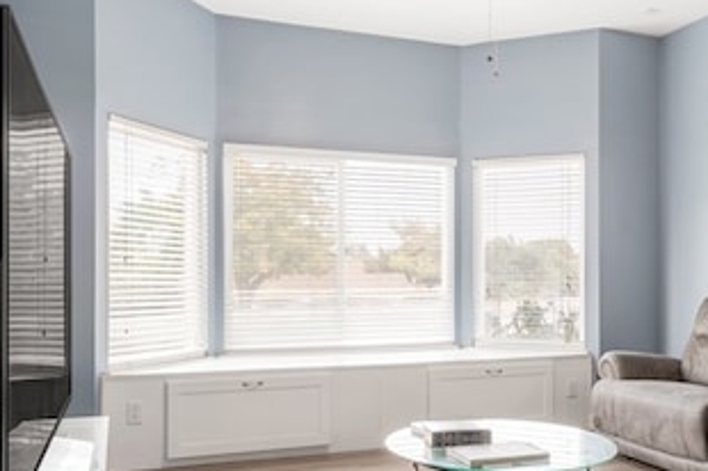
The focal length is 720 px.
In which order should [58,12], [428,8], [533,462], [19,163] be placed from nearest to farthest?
[19,163] → [533,462] → [58,12] → [428,8]

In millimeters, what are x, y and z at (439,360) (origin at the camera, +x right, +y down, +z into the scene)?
(592, 860, 4866)

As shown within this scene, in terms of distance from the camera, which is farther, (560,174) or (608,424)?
(560,174)

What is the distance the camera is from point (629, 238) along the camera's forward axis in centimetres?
533

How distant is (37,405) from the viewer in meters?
1.94

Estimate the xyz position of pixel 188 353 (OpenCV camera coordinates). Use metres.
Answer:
(-1.07, 0.78, 4.77)

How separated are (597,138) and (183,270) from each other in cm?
306

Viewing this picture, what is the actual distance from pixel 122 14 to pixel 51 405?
9.20 feet

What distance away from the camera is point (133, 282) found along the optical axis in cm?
446

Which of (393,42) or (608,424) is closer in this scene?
(608,424)

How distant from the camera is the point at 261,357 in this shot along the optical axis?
4950 mm

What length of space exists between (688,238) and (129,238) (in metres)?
3.86

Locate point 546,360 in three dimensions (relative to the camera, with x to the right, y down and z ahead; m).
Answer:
(1.37, 0.88, 4.96)

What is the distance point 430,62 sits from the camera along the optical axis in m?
5.65

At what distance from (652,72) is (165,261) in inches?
151

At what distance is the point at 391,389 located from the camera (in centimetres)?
470

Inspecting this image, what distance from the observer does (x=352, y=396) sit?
4.64 m

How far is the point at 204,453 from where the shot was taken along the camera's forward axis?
14.1 ft

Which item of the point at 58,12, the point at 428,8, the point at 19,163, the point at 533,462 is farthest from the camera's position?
the point at 428,8

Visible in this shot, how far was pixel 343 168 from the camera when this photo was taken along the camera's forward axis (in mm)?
5366

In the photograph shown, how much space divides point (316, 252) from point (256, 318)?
2.10 ft

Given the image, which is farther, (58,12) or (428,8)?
(428,8)

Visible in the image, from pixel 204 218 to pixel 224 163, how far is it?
1.34 ft
